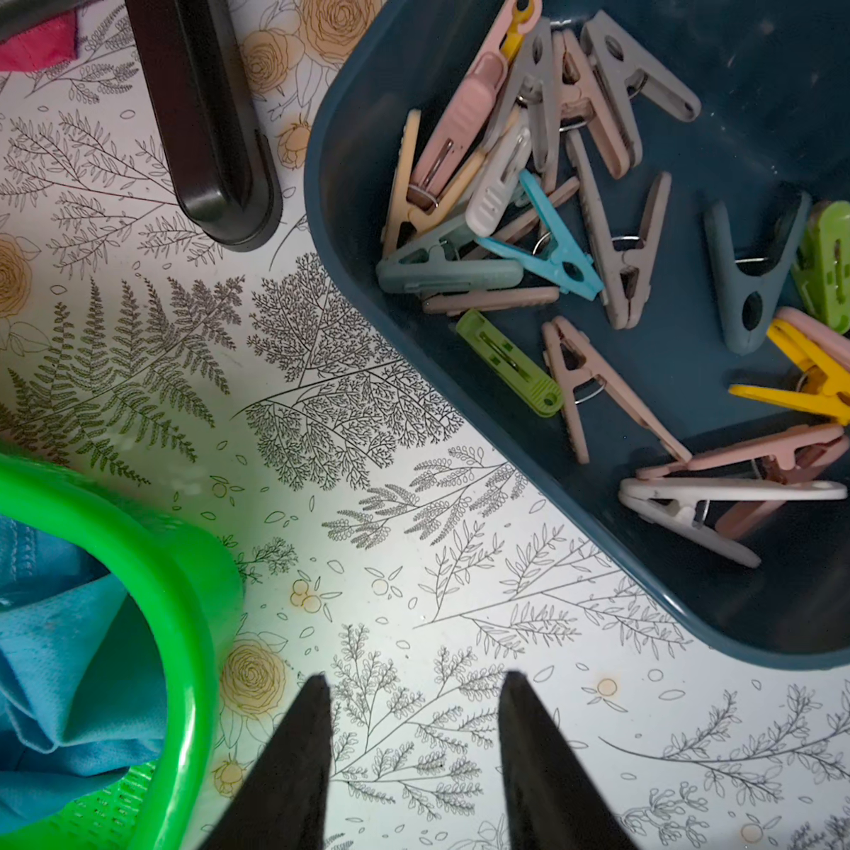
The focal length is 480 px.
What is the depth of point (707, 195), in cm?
20.0
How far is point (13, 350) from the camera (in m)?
0.256
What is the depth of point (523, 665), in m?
0.230
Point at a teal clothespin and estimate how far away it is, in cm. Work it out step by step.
Position in the image: (424, 270)
Opposite edges: (445, 221), (452, 291)
Apparent span = √((452 - 445)² + (291 - 221)²) = 70 px
Real span ≈ 2.8 cm
Depth = focal length · real span / apparent span = 480 · 2.8 / 70 = 19.2 cm
